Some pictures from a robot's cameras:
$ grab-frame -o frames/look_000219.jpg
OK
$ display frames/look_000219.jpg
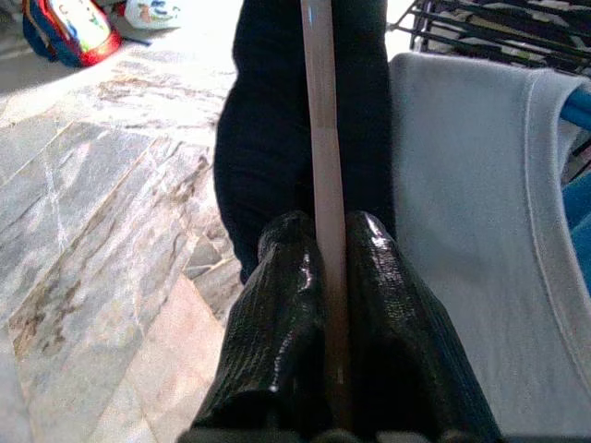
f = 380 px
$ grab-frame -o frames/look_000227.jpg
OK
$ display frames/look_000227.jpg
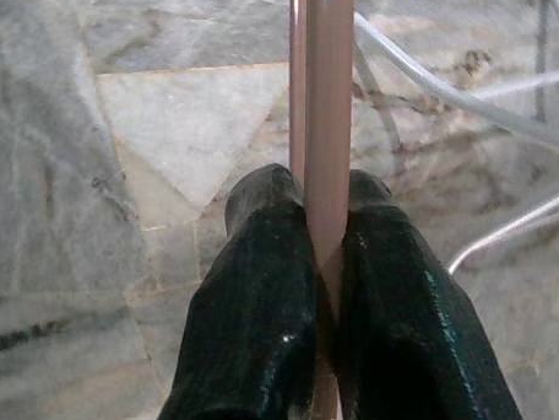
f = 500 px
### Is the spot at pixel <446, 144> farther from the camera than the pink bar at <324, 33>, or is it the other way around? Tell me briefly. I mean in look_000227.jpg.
The spot at pixel <446, 144>, by depth.

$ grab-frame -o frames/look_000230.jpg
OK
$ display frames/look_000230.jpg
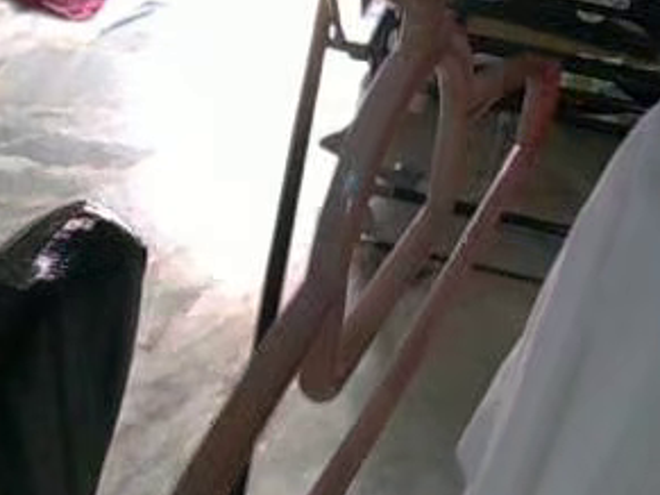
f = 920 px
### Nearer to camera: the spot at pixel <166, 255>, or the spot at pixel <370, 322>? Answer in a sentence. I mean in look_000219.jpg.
The spot at pixel <370, 322> is in front.

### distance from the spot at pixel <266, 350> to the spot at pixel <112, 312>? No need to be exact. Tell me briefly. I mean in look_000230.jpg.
Looks like 7 cm.

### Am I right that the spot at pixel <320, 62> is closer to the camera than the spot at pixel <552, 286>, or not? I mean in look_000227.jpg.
yep

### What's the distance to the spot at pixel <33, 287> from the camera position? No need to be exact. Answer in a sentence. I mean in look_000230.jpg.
The spot at pixel <33, 287> sits about 8 cm away.

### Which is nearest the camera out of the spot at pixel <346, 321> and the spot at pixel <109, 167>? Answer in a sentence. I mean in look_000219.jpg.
The spot at pixel <346, 321> is closer to the camera.

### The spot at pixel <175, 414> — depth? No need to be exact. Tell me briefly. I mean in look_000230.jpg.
Depth: 118 cm.

